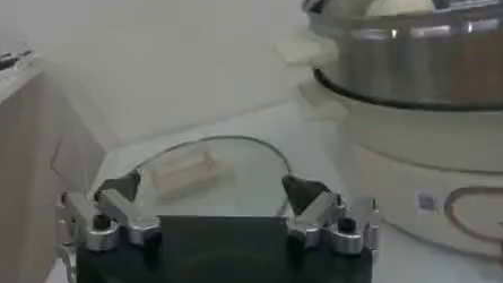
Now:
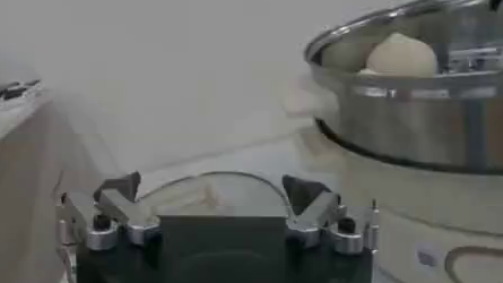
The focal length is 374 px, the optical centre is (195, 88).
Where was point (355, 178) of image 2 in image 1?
[354, 127]
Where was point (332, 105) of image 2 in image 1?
[332, 53]
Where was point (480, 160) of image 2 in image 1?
[482, 97]
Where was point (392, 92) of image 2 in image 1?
[393, 32]
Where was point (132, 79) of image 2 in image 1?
[126, 46]
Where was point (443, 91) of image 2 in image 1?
[444, 27]
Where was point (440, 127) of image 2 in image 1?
[442, 65]
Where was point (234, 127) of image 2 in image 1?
[231, 92]
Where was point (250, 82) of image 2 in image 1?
[246, 45]
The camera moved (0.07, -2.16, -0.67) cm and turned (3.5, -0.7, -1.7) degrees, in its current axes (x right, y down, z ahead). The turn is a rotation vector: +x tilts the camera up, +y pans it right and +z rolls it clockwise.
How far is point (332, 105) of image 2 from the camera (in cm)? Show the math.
In image 1: (332, 53)
Lens distortion: small
With the camera's turn undone = (332, 53) rotated by (-3.5, 0.7, 1.7) degrees = (337, 80)
Shift in y = 80 - 105 = -25 px
Pixels from centre = 80 - 88 = -8 px
Depth = (focal length · move down - pixels from centre · move ahead) / shift = (374 · (-2.16) - (-8) · (-0.67)) / (-25) = (-807.84 - 5.36) / (-25) = -813.2 / (-25) = 32.5 cm
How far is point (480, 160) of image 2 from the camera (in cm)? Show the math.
In image 1: (482, 97)
Lens distortion: small
With the camera's turn undone = (482, 97) rotated by (-3.5, 0.7, 1.7) degrees = (490, 129)
Shift in y = 129 - 160 = -31 px
Pixels from centre = 129 - 88 = 41 px
Depth = (focal length · move down - pixels from centre · move ahead) / shift = (374 · (-2.16) - 41 · (-0.67)) / (-31) = (-807.84 - (-27.47)) / (-31) = -780.37 / (-31) = 25.2 cm
